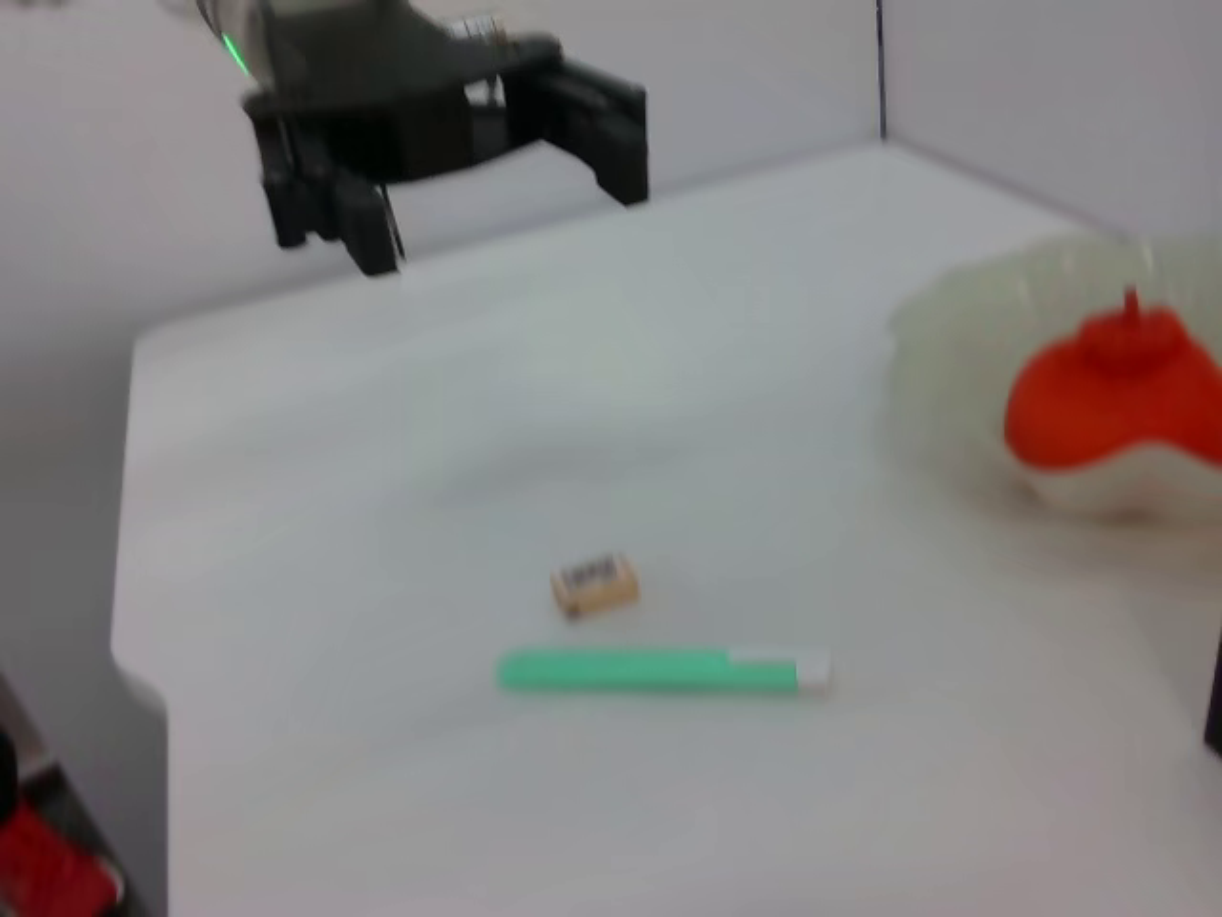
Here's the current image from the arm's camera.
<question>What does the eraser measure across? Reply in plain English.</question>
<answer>2.1 centimetres or so.</answer>
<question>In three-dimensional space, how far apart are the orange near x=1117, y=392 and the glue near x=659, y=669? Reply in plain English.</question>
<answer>Straight line: 21.1 centimetres.</answer>
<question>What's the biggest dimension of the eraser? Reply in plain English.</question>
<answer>Maybe 3.6 centimetres.</answer>
